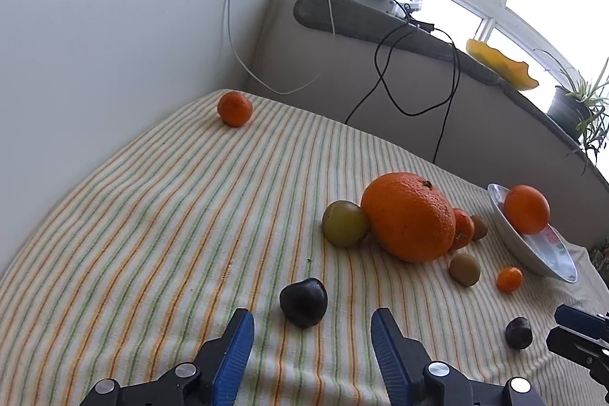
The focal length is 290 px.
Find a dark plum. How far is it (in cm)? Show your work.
Position in the image: (304, 302)
Edge pixels: (297, 281), (313, 326)
Size in pixels = sqrt((313 - 297)^2 + (326 - 281)^2) = 48 px
True size: about 2.4 cm
Distance from the camera = focal length * true size / size in pixels = 290 * 2.4 / 48 = 14.5 cm
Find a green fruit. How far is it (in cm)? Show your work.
Position in the image: (345, 223)
Edge pixels: (327, 206), (360, 242)
Size in pixels = sqrt((360 - 327)^2 + (242 - 206)^2) = 49 px
True size: about 3.3 cm
Distance from the camera = focal length * true size / size in pixels = 290 * 3.3 / 49 = 19.5 cm
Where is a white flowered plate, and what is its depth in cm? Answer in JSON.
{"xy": [547, 252], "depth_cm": 30.9}
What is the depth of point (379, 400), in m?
0.119
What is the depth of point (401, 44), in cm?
41.3
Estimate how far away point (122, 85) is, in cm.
16.3
